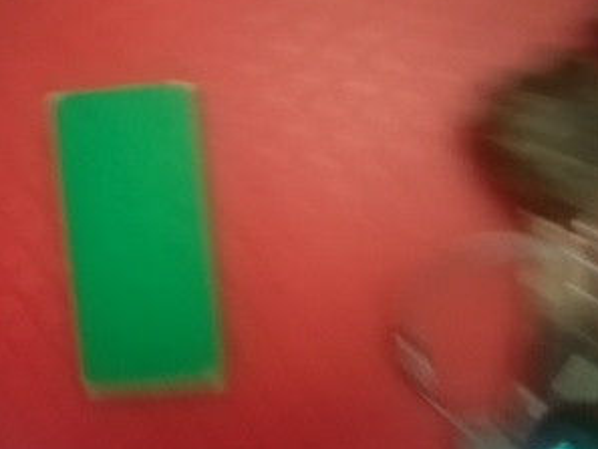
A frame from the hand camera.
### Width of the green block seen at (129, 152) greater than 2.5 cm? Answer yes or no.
yes

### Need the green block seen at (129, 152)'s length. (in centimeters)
7.4 cm

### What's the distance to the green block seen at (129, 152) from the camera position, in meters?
0.162 m

